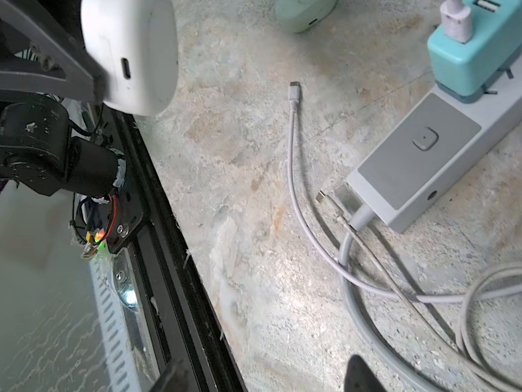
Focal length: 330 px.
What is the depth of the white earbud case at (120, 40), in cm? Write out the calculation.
Physical span ~ 3.8 cm
Edges: (85, 44), (177, 35)
Apparent span = sqrt((177 - 85)**2 + (44 - 35)**2) = 92 px
Depth = focal length * physical span / apparent span = 330 * 3.8 / 92 = 13.6 cm
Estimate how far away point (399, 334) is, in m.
0.22
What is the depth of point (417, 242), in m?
0.23
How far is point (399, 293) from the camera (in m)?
0.22
